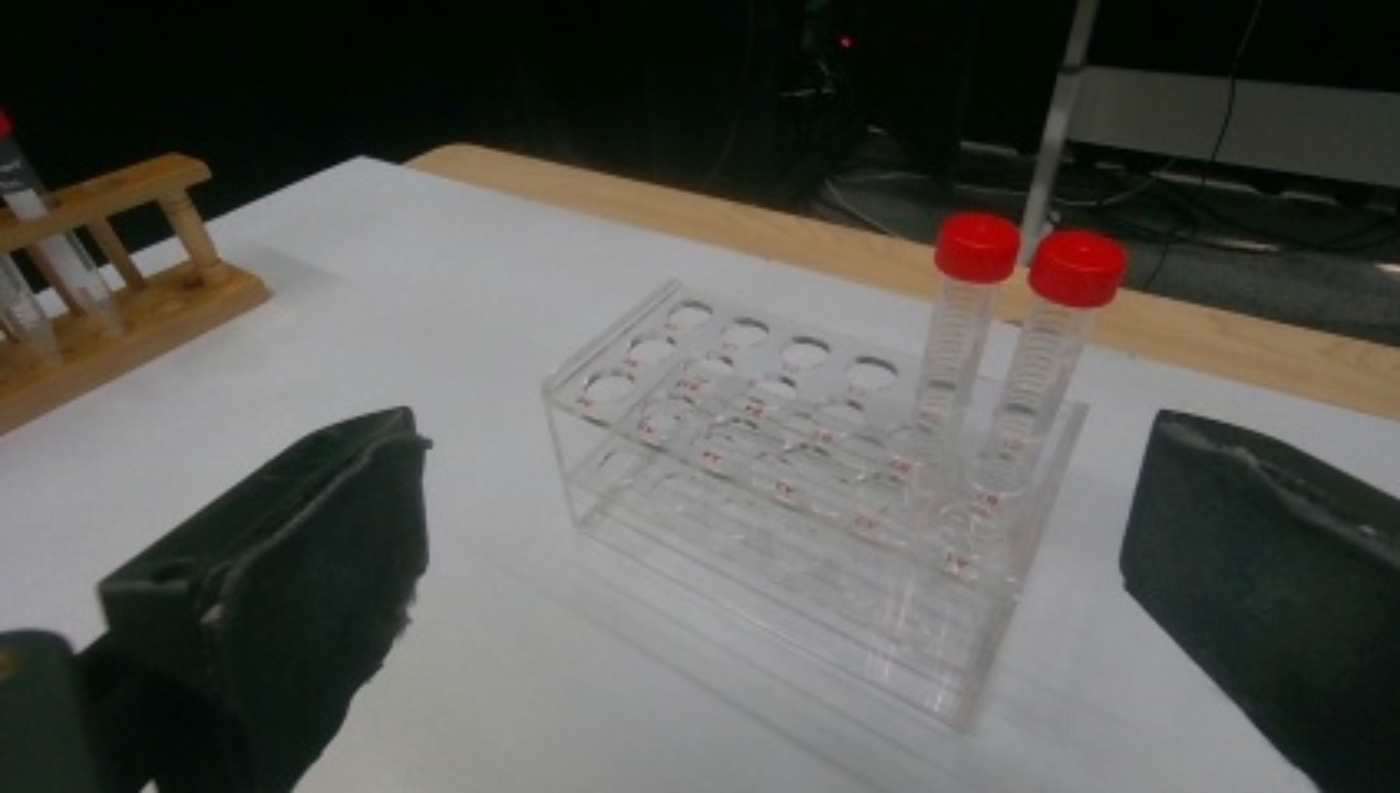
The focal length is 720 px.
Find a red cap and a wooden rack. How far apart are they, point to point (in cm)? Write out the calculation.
Red cap: pixel (1081, 259), depth ≈ 17.5 cm
Wooden rack: pixel (176, 305), depth ≈ 41.3 cm
Difference across the image ≈ 39.7 cm
Depth difference = 41.3 − 17.5 = 23.8 cm
Straight-line distance = √(difference across the image² + depth difference²) = √(39.7² + 23.8²) = 46.3 cm
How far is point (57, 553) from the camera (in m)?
0.29
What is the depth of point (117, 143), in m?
0.98
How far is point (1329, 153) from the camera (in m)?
1.32
